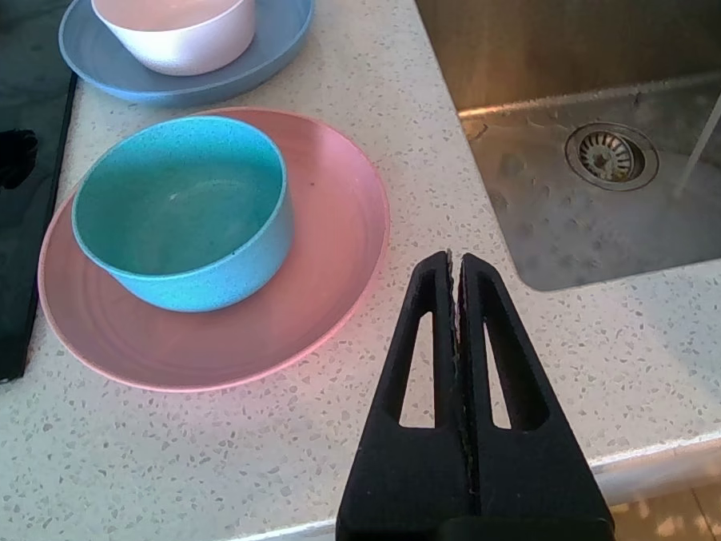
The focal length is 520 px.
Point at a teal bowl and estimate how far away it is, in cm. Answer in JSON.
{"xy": [182, 216], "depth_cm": 32.9}
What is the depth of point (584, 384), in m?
0.29
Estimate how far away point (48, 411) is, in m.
0.28
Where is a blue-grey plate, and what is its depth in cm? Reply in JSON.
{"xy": [97, 57], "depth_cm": 39.7}
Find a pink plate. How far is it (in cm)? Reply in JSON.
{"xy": [161, 350], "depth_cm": 29.4}
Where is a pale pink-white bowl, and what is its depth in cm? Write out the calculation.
Position in the image: (185, 37)
Edges: (117, 37), (252, 37)
Span in the image = 252 - 117 = 135 px
Actual span ≈ 9.6 cm
Depth = focal length * actual span / span in the image = 520 * 9.6 / 135 = 37.0 cm
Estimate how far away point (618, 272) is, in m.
0.59
